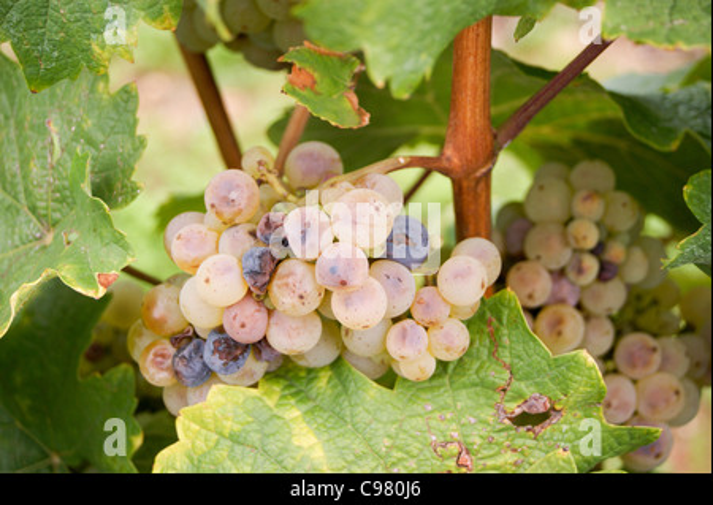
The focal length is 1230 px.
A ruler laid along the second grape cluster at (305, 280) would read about 8.3 cm.
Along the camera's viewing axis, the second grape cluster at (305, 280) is 27.5 cm out.
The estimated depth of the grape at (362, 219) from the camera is 27.2 cm.
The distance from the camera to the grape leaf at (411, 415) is 29.6 cm.
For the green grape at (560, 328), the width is 1.4 cm.
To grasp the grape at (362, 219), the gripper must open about 1.4 cm.
